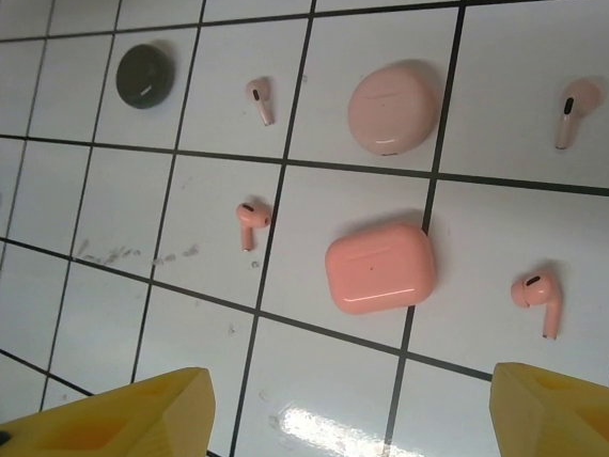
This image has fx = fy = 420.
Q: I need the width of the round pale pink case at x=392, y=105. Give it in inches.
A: 2
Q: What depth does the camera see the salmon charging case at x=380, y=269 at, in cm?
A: 22
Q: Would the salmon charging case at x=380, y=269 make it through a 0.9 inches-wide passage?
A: no
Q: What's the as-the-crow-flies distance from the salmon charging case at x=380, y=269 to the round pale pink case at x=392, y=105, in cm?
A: 9
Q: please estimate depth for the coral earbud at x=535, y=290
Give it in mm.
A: 197
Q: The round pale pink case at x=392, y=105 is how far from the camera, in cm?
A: 23
